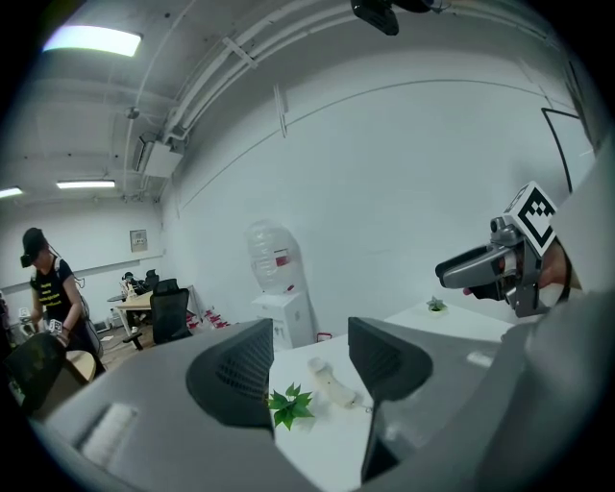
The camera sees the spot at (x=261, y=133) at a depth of 107.4 centimetres.
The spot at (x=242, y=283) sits 139.9 centimetres from the camera.
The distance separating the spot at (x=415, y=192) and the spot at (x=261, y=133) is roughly 131.0 centimetres.
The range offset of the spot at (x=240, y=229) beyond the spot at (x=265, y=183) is 19.9 centimetres.
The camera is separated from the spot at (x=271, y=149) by 104.6 centimetres.
